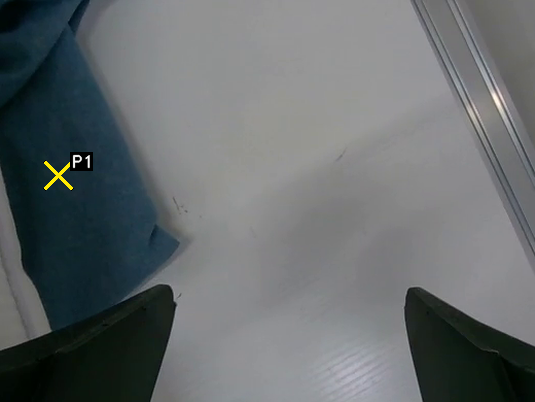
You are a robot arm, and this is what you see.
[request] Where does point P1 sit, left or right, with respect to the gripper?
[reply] Left
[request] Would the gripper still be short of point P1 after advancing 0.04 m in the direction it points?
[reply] Yes
